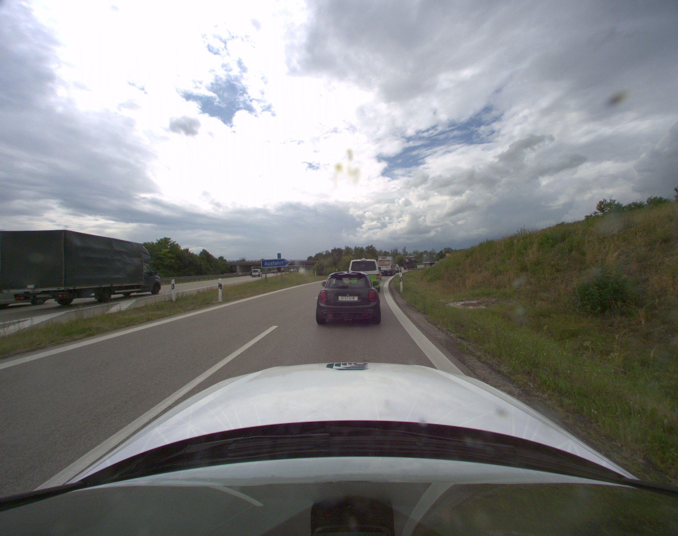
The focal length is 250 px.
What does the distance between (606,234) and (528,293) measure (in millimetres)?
3224

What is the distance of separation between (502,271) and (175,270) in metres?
84.0

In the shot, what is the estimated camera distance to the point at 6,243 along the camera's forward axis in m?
9.09

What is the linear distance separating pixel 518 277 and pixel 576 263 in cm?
240

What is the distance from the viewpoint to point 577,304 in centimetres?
641

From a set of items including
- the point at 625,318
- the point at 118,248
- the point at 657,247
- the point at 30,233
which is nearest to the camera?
the point at 625,318

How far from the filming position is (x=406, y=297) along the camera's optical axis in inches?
476

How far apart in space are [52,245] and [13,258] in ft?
4.37

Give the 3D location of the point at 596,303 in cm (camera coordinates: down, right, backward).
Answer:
(87, 609, -612)

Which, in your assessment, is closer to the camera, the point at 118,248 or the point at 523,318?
the point at 523,318

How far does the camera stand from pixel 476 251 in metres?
19.5

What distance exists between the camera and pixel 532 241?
1294 centimetres

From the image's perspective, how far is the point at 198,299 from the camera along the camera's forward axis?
13.2 meters

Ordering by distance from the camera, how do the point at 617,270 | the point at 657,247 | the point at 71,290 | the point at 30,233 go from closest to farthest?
the point at 617,270
the point at 657,247
the point at 30,233
the point at 71,290

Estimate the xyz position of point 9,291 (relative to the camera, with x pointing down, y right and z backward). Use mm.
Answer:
(863, -11828, -8969)

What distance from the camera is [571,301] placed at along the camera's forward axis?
6788mm

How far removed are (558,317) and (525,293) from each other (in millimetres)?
2962

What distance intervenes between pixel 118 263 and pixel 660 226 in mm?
22510

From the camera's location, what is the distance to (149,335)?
19.8ft

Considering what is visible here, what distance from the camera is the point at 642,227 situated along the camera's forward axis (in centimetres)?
802

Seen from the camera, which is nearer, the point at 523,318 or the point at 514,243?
the point at 523,318

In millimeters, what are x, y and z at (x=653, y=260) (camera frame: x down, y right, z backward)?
(-162, 7974, -6529)

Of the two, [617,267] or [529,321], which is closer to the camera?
[529,321]
